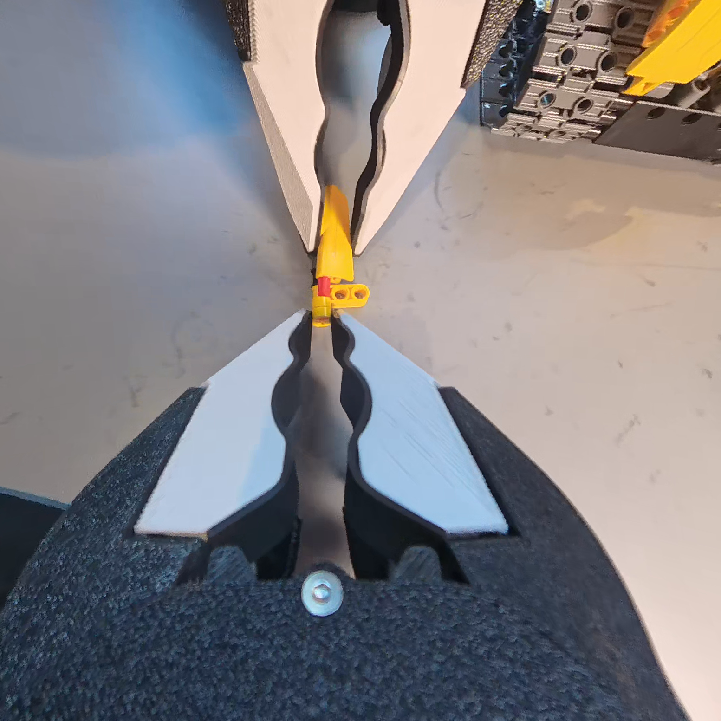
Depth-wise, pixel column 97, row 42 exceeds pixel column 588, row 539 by 0.090 metres.
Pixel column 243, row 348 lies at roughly 0.148 metres from the camera.
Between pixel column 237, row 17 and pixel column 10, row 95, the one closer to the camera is pixel column 237, row 17.
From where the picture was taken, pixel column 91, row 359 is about 0.136 metres away.
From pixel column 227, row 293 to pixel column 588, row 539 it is 0.138 metres.
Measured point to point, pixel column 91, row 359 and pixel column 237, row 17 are 0.124 metres apart.
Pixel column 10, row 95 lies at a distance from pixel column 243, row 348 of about 0.151 metres.
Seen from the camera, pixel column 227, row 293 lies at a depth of 0.151 metres.
